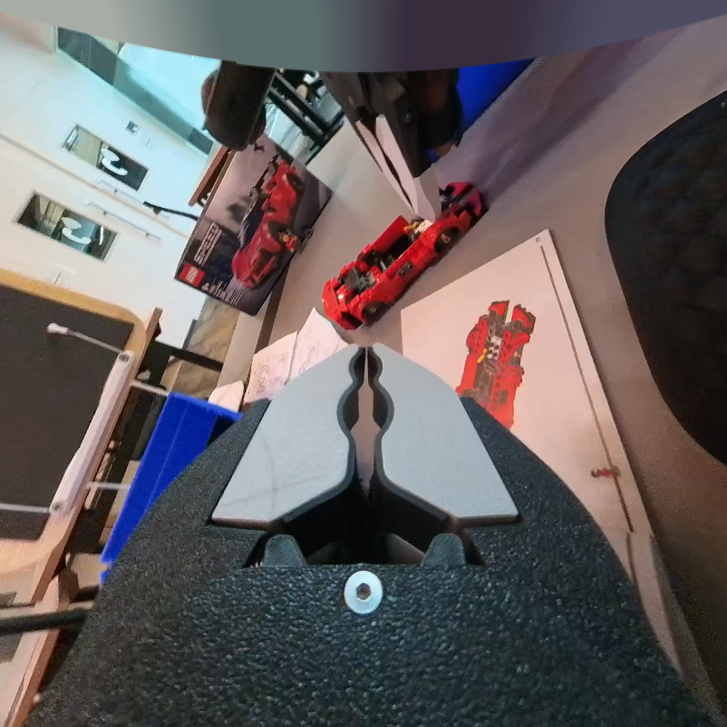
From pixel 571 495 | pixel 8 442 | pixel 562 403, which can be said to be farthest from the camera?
pixel 8 442

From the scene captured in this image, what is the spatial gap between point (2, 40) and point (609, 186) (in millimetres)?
6549

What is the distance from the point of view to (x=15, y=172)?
3593mm

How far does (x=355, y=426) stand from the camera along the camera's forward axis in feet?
0.94

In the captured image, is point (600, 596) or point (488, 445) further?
point (488, 445)

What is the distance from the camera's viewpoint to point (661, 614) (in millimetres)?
116

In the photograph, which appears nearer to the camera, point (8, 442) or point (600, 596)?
point (600, 596)

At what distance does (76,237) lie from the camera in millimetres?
3875

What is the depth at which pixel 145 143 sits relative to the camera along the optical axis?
4.56m

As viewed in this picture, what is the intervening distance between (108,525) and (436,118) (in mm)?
2431

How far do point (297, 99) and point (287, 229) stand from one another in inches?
124.18

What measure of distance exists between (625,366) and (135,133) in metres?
6.29

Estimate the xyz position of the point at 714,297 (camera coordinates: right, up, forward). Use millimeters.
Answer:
(140, 26, 128)

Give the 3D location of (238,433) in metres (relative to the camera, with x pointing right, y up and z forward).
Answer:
(-0.033, -0.019, 0.085)

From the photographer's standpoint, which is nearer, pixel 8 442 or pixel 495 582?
pixel 495 582

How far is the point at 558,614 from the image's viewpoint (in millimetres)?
46

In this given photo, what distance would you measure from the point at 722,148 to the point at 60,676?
0.869 ft

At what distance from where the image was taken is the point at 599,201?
19.7 centimetres

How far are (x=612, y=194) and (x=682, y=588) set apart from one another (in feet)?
0.61

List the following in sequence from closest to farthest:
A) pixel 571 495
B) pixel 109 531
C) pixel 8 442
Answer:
pixel 571 495
pixel 8 442
pixel 109 531

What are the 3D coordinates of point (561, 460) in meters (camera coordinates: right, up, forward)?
(0.100, -0.050, 0.161)

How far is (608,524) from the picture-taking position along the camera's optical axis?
0.14m

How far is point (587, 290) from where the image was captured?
0.600 ft
